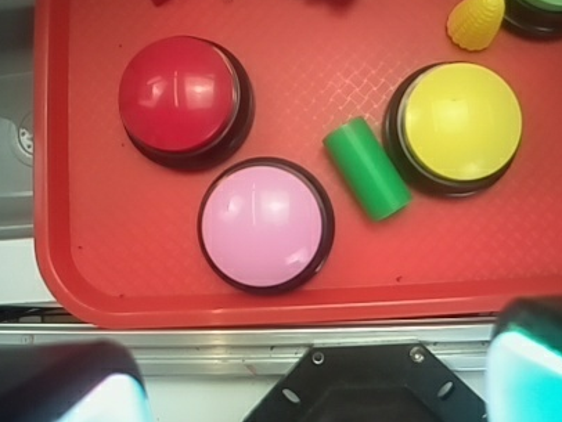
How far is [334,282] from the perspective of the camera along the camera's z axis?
1.011 feet

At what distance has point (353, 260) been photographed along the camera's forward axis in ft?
1.010

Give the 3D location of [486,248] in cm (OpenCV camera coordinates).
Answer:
(14.1, 2.6, 30.4)

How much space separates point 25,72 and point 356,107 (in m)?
0.247

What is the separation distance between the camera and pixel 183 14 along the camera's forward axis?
323 mm

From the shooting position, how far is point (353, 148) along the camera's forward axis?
0.291 metres

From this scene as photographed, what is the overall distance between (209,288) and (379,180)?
13.6 cm

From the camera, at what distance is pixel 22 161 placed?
0.341 m

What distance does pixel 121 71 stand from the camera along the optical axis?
327 millimetres

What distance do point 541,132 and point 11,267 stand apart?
393 mm

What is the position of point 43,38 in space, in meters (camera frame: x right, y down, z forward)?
(-0.166, -0.120, 0.321)

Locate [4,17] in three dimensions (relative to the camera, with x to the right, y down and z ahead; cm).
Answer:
(-21.3, -14.8, 35.0)

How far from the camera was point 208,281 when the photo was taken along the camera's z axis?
1.037 ft

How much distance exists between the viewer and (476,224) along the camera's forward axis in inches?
12.00

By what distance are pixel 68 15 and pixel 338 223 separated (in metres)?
0.245

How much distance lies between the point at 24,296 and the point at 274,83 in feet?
0.768

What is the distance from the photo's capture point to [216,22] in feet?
1.053

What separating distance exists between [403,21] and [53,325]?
0.328 m
